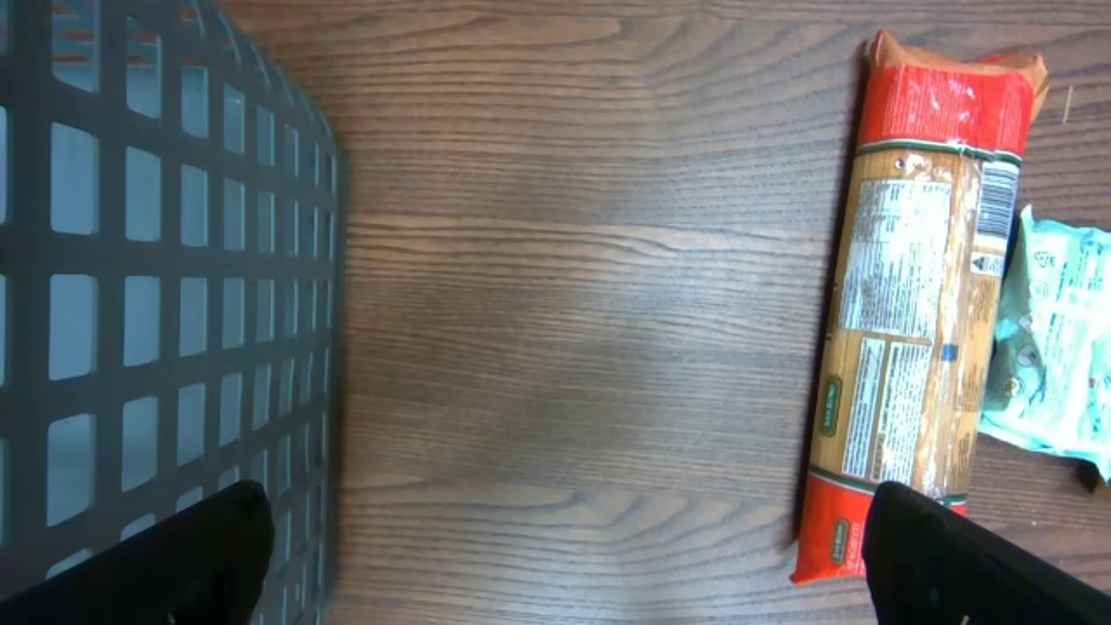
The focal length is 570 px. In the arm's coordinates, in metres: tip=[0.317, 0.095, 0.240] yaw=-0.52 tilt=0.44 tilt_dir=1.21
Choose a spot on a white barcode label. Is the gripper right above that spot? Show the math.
White barcode label: pixel (1000, 172)
Going straight down, the gripper lands at: (586, 363)
Offset right in the image: about 0.213 m
Offset up in the image: about 0.106 m
Image right, in the arm's axes = (cos(yaw), sin(yaw)) = (cos(-0.52), sin(-0.52)) = (0.868, -0.497)
Image up, in the arm's axes = (-sin(yaw), cos(yaw)) = (0.497, 0.868)
Move = offset right * image right + offset up * image up = 0.213 * (0.868, -0.497) + 0.106 * (0.497, 0.868) = (0.238, -0.014) m
Goal = tip + move = (0.317, 0.095) + (0.238, -0.014) = (0.555, 0.081) m
Distance to move = sqrt(0.238^2 + (-0.014)^2) = 0.238 m
Lined up (within 0.02 m)? 0.238 >= 0.02, so no
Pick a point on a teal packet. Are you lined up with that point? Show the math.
Teal packet: pixel (1047, 393)
Going straight down, the gripper lands at: (586, 363)
Offset right in the image: about 0.242 m
Offset up in the image: about -0.008 m
Image right, in the arm's axes = (cos(yaw), sin(yaw)) = (cos(-0.52), sin(-0.52)) = (0.868, -0.497)
Image up, in the arm's axes = (-sin(yaw), cos(yaw)) = (0.497, 0.868)
Move = offset right * image right + offset up * image up = 0.242 * (0.868, -0.497) + (-0.008) * (0.497, 0.868) = (0.206, -0.127) m
Goal = tip + move = (0.317, 0.095) + (0.206, -0.127) = (0.523, -0.032) m
Distance to move = sqrt(0.206^2 + (-0.127)^2) = 0.242 m
Lined up (within 0.02 m)? 0.242 >= 0.02, so no
